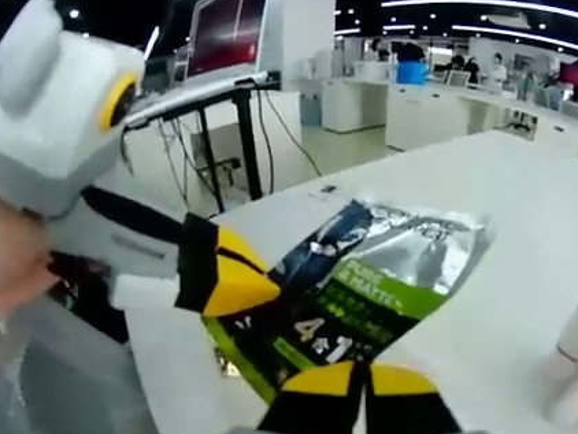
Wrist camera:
Q: Pixel (510,241) is how far from the camera?
A: 27.8 centimeters.
Q: How far is pixel (349,385) away from pixel (477,119)?
A: 315.0 centimeters.
Q: Check if pixel (459,259) is closer to camera than pixel (349,385).
A: No.
Q: Is the distance from the camera to pixel (559,130) smaller than the distance from the camera to pixel (477,119)?
A: Yes.
Q: camera to pixel (228,141) distance pls
A: 205.0 centimeters.
